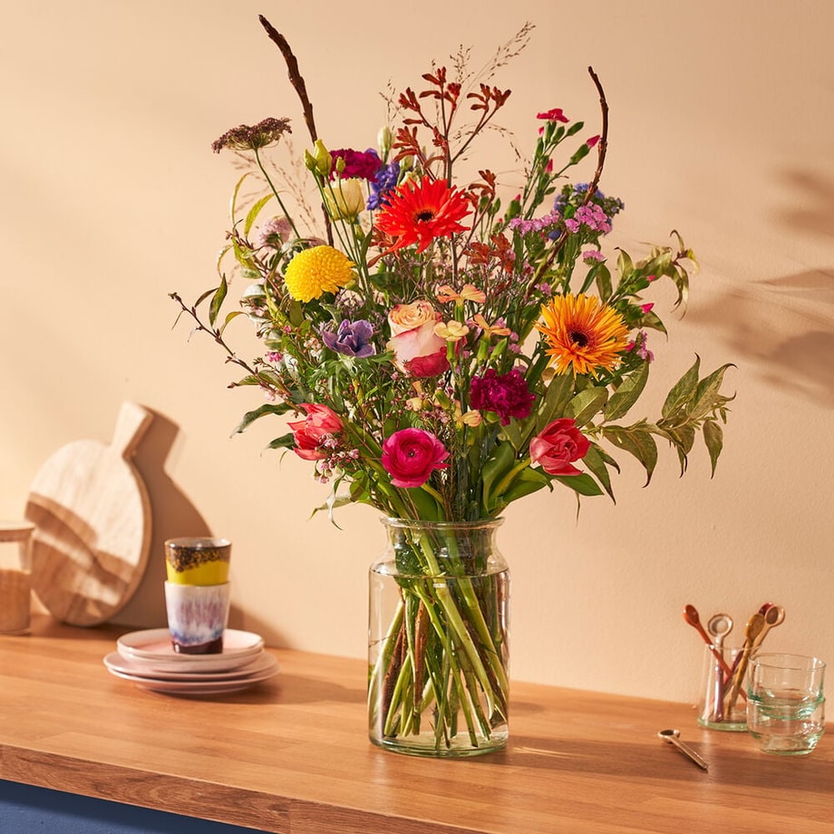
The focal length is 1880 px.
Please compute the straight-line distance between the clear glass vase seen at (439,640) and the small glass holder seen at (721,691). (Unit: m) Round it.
0.3 m
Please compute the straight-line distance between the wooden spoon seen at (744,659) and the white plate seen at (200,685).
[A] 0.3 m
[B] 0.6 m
[B] 0.6 m
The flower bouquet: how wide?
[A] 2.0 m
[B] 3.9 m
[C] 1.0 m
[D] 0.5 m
[D] 0.5 m
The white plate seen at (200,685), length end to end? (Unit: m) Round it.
0.2 m
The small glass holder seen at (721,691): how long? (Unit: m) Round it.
0.1 m
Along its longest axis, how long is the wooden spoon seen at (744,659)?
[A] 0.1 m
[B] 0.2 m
[A] 0.1 m
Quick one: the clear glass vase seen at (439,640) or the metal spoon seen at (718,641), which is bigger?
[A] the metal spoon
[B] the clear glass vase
[B] the clear glass vase
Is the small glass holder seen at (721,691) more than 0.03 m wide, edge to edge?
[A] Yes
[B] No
[A] Yes
